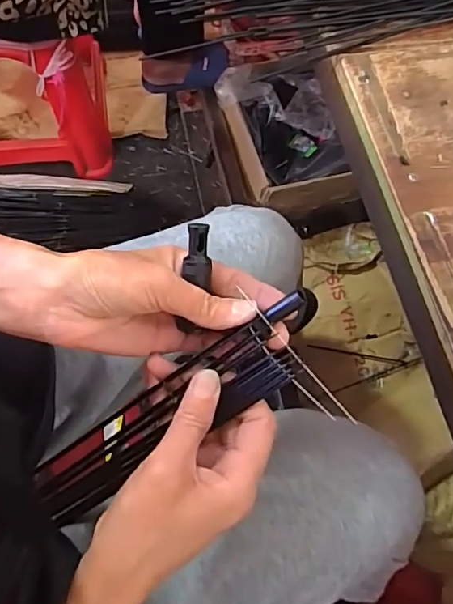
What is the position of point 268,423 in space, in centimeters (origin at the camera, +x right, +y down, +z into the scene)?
(2.2, 6.6, 30.3)

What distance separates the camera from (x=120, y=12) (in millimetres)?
1138

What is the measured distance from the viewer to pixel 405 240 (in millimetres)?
407

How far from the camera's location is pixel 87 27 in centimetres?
70.8

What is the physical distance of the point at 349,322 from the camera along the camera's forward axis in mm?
1117

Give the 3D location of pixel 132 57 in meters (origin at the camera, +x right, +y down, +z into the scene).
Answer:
(-0.256, -0.666, 1.225)

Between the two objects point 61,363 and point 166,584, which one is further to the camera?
point 61,363

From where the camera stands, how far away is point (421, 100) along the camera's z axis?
0.433 metres

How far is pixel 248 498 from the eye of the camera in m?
0.286

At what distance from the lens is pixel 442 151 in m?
0.423

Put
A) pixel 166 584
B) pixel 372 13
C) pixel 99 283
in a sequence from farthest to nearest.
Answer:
pixel 372 13 → pixel 166 584 → pixel 99 283

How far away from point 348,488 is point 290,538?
0.188 ft

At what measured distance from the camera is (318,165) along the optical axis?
0.996 meters

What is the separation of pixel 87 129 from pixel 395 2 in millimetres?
776

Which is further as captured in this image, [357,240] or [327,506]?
[357,240]

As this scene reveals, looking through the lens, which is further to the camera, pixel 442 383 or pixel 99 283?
pixel 442 383

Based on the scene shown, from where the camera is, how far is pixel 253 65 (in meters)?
0.984

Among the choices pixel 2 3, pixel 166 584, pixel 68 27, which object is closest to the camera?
pixel 166 584

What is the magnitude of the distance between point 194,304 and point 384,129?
0.834 feet

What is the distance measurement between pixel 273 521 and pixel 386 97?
363 millimetres

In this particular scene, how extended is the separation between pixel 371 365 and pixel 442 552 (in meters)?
0.334

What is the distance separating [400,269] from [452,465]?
67.7 centimetres

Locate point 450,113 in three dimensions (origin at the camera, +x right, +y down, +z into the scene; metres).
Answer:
(0.199, -0.172, 0.435)
